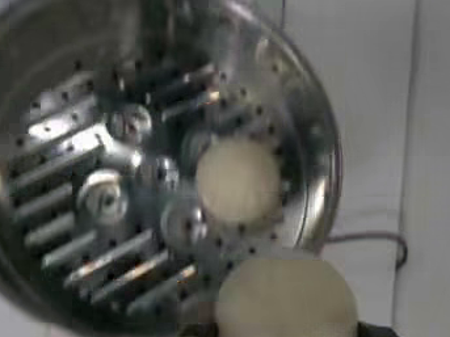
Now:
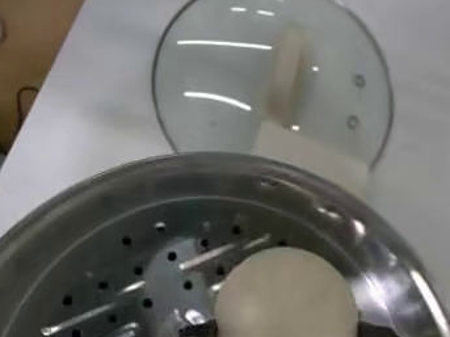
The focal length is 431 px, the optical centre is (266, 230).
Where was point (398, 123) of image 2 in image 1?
[289, 12]
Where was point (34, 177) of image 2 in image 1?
out of view
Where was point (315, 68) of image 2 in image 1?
out of view
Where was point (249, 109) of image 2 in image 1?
hidden
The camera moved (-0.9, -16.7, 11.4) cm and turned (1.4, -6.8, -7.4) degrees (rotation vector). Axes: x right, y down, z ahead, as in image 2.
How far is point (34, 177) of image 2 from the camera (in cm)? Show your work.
In image 1: out of view, so can't triangulate
Estimated depth ≈ 44.0 cm
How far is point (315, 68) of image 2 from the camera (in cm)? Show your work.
In image 1: out of view, so can't triangulate
Estimated depth ≈ 50.8 cm
